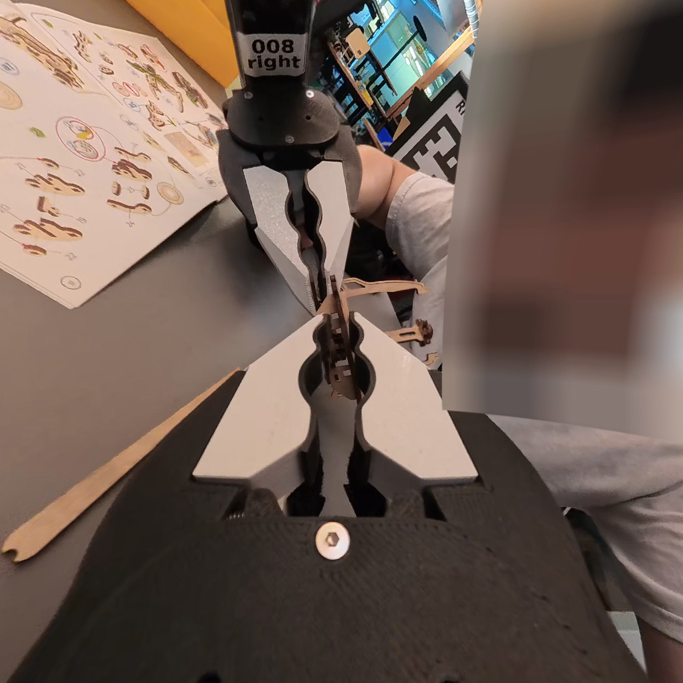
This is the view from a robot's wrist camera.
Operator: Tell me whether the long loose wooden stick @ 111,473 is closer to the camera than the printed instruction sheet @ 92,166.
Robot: Yes
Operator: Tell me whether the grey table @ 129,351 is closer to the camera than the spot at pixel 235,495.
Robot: No
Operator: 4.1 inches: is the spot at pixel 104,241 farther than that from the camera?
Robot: Yes
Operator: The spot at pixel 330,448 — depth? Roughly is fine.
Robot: 20 centimetres
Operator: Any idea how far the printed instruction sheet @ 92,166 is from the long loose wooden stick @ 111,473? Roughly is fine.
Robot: 16 centimetres
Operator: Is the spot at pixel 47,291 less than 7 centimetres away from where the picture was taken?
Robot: No
